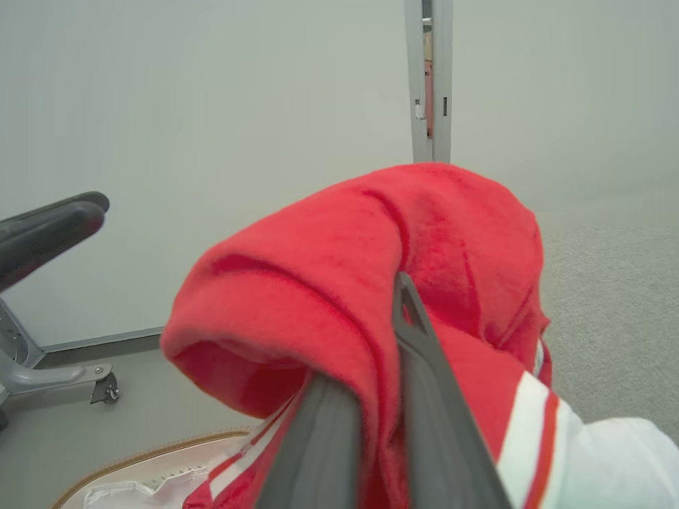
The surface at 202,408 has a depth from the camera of 72.2 cm.
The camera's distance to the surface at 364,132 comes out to 68.0 cm.
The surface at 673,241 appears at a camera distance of 33.8 cm.
